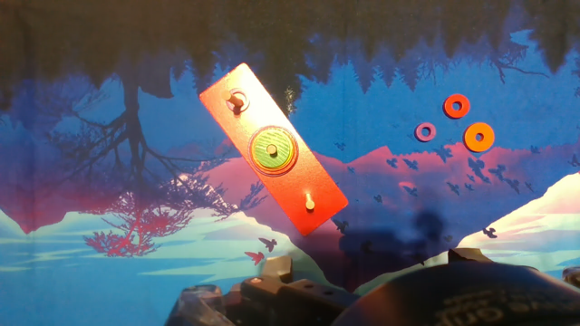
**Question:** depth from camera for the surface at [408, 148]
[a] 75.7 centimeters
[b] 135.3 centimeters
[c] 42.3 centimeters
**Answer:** c

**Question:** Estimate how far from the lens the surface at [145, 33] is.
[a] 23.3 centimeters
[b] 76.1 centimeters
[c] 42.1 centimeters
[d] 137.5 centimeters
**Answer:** c

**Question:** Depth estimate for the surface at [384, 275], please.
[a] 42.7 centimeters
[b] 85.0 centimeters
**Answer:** a

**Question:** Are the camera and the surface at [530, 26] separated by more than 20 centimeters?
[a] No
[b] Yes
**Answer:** b

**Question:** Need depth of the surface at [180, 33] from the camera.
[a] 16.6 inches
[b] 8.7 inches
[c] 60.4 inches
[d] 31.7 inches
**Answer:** a

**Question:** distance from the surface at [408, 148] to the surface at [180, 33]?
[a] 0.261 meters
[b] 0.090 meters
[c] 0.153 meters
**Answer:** a

